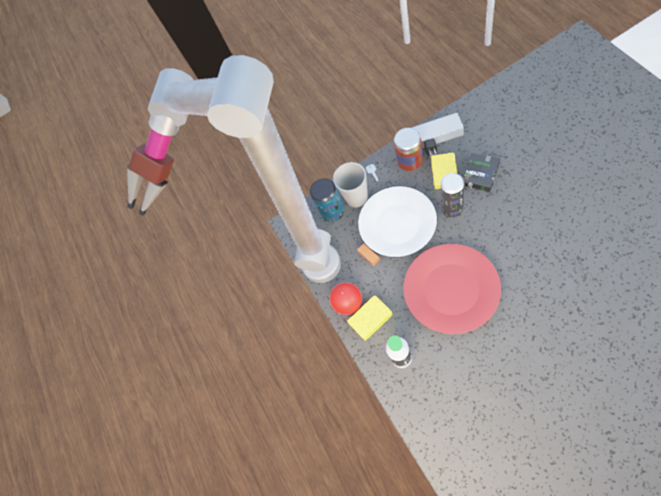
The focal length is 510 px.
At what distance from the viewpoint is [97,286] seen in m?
2.311

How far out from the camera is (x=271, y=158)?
2.632 feet

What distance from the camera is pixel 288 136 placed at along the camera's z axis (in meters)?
2.411

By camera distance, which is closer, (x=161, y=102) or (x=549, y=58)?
(x=161, y=102)

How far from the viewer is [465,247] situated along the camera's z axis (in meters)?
1.219

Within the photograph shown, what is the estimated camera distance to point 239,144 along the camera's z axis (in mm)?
2459

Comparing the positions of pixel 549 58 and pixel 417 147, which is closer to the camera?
pixel 417 147

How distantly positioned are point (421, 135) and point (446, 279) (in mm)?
401

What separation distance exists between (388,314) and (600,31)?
189.6cm

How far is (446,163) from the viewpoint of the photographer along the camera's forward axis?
1310 mm

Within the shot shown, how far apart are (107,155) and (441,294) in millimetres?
2093

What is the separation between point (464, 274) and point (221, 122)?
0.732 metres

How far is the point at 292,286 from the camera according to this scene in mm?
2098

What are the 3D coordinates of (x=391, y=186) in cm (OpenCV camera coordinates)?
(16.2, -16.4, 134.9)

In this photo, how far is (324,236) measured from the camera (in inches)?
47.02

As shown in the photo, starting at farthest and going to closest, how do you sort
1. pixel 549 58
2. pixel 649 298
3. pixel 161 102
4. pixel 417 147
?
pixel 549 58, pixel 417 147, pixel 649 298, pixel 161 102

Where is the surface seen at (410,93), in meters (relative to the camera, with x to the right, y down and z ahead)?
(0.371, -0.718, 2.356)

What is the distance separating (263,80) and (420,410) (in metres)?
0.776

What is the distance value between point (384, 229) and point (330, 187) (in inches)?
7.13

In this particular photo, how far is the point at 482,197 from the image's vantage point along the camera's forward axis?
127.9cm

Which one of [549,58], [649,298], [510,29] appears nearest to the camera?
[649,298]

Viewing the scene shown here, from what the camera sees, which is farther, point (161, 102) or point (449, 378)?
point (449, 378)

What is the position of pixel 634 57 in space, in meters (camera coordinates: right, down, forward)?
(0.990, -0.621, 1.649)
